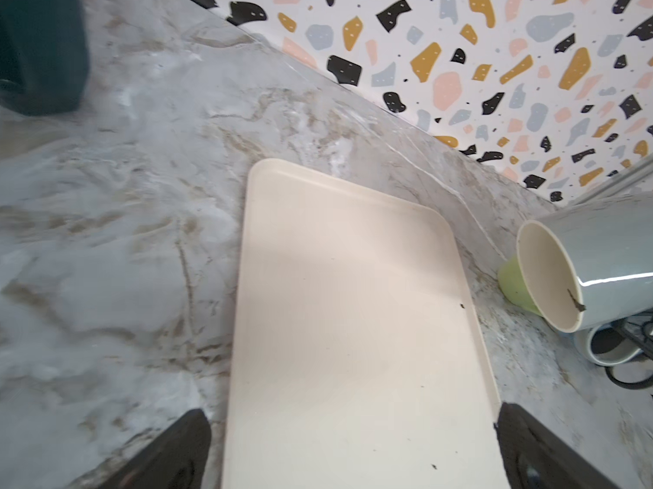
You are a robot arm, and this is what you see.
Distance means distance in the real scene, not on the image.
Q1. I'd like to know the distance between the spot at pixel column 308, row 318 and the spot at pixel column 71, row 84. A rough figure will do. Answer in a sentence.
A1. It's about 9 in.

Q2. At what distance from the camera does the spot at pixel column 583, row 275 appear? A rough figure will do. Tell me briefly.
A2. Somewhere near 7 in.

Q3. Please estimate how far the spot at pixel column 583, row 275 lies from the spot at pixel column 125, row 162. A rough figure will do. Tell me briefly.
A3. Around 13 in.

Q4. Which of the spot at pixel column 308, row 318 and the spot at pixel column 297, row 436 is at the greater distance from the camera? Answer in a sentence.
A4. My answer is the spot at pixel column 308, row 318.

